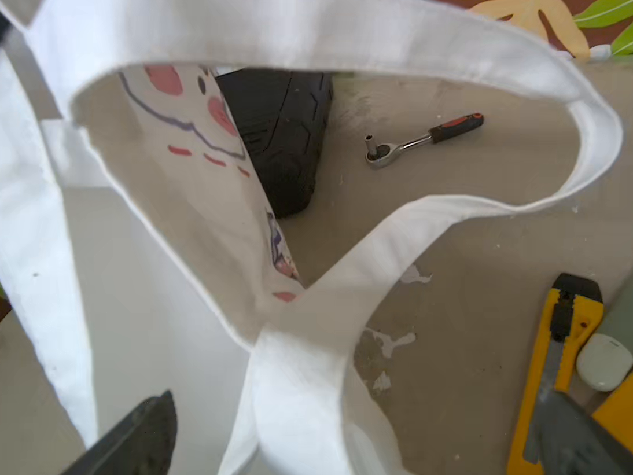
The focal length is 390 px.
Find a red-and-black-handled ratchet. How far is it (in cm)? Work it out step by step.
Pixel: (382, 154)
Edge pixels: (367, 152), (471, 130)
Apparent size = √((471 - 367)² + (152 - 130)²) = 106 px
Actual size ≈ 13.1 cm
Depth = focal length × actual size / apparent size = 390 × 13.1 / 106 = 48.2 cm
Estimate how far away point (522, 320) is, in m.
0.323
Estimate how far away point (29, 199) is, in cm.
13.7
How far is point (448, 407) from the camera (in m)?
0.301
